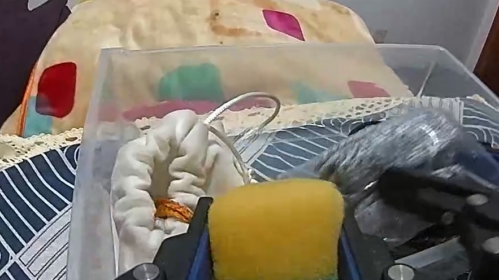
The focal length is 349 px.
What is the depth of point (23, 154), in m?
0.214
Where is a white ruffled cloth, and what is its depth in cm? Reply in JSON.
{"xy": [171, 173], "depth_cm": 12.8}
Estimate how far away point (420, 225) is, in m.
0.135
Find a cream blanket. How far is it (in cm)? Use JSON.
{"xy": [216, 20], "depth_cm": 63.5}
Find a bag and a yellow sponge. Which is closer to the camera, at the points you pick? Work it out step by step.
Bag: at (392, 150), depth ≈ 14.4 cm
Yellow sponge: at (276, 236), depth ≈ 9.6 cm
Comparison: 9.6 < 14.4
Closer: yellow sponge
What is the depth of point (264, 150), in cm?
25.1
